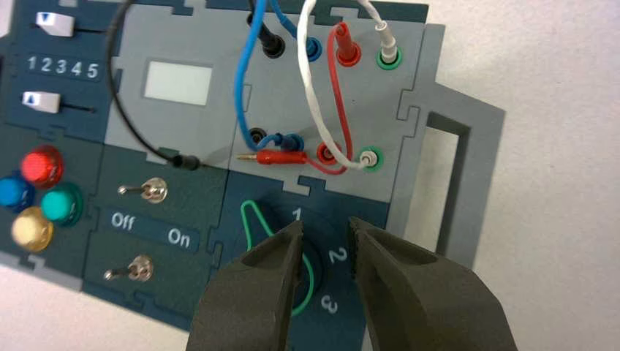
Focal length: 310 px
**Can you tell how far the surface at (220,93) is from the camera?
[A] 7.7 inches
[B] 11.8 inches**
[A]

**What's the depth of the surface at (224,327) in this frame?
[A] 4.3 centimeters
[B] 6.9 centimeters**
[B]

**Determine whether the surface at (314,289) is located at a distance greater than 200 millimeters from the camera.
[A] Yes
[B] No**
[B]

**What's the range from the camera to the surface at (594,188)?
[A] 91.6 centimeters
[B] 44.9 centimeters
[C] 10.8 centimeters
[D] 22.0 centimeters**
[D]

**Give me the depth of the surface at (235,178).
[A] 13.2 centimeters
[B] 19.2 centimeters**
[B]

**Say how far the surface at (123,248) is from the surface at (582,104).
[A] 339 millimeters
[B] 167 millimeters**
[A]

